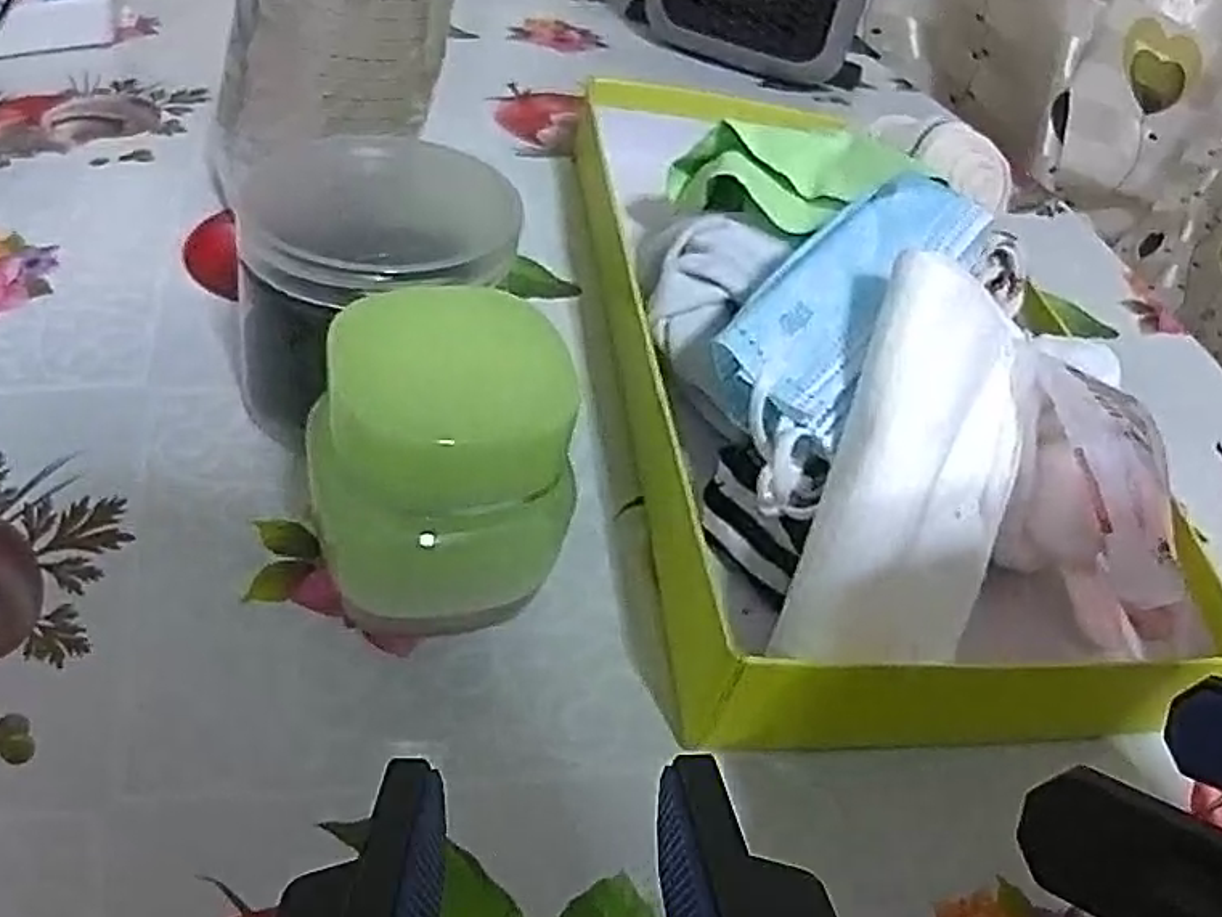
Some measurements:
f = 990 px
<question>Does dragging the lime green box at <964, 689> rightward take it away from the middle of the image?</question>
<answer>yes</answer>
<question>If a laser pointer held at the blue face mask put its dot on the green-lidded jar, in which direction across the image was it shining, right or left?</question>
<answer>left</answer>
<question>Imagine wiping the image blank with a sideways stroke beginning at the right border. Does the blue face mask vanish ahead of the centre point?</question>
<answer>yes</answer>
